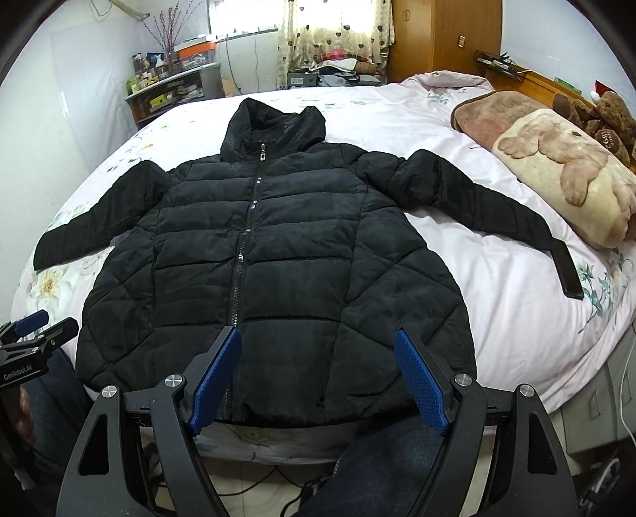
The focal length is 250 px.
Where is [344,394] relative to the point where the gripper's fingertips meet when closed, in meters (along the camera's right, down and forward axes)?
(0.024, 0.076, 0.067)

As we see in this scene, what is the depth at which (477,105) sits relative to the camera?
61.3 centimetres

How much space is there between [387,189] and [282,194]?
18.1 cm

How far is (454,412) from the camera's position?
61 millimetres

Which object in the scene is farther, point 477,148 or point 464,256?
point 477,148

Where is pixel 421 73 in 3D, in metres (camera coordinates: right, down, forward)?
(0.686, -1.259, 1.100)

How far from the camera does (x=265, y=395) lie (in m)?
0.20

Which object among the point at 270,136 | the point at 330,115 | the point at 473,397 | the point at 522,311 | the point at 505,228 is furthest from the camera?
the point at 330,115

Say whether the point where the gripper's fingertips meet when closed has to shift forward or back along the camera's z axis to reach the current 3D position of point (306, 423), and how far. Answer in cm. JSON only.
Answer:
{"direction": "forward", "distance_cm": 6.4}

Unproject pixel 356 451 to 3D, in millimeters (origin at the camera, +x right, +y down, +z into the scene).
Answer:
(40, 182, 190)

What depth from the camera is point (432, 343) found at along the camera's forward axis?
7.64 inches

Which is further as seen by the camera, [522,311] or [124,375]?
[522,311]

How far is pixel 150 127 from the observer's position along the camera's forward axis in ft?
2.54

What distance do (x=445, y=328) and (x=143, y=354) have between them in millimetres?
325

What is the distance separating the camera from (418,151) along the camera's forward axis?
0.43m

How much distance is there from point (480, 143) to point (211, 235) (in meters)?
0.82

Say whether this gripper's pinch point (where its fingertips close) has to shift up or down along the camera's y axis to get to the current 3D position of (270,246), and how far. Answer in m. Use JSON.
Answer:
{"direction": "up", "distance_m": 0.064}

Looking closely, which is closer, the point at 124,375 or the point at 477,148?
the point at 124,375

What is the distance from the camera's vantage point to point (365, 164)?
0.44 meters

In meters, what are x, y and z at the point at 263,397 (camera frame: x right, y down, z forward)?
(-0.049, 0.120, 0.202)

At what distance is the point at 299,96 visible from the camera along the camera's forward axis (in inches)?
37.22

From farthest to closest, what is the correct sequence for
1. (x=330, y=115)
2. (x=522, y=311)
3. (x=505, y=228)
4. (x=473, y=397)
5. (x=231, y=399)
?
(x=330, y=115)
(x=505, y=228)
(x=522, y=311)
(x=231, y=399)
(x=473, y=397)

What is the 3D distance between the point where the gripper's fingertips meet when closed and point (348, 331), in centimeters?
11.3

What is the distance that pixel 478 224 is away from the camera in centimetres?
36.9

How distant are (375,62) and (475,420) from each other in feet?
7.42

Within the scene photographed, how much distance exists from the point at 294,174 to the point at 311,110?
0.23 meters

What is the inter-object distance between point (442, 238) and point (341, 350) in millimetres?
258
